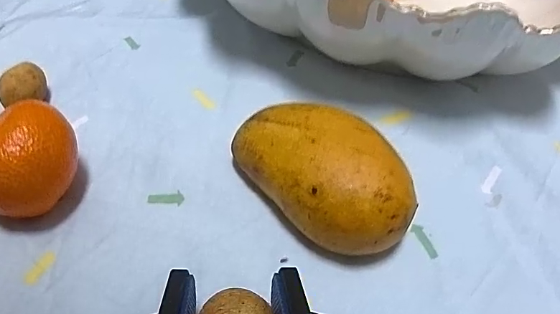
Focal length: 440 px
- Sweeping sideways from the photo's centre, which direction gets you to the white scalloped bowl located at (441, 38) before you hit the edge, left or right?
- right
- Does hugging the right side of the frame give less or more clearance from the white scalloped bowl located at (441, 38) than hugging the left side?
- less
